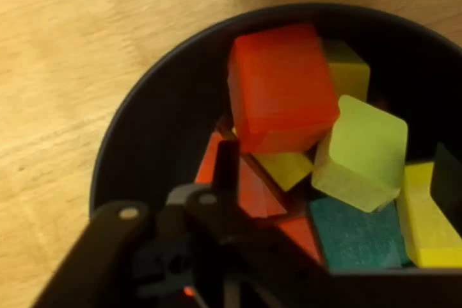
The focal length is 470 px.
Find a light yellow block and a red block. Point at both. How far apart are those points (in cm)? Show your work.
Light yellow block: at (366, 150), depth ≈ 17.4 cm
Red block: at (285, 86), depth ≈ 16.9 cm
Gap in the image plane ≈ 3.8 cm
Depth gap = 17.4 - 16.9 = 0.5 cm
Straight-line distance = √(gap in the image plane² + depth gap²) = √(3.8² + 0.5²) = 3.8 cm
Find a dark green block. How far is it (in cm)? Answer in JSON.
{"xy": [360, 234], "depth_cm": 20.8}
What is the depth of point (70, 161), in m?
0.253
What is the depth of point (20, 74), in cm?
24.4
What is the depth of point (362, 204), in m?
0.188
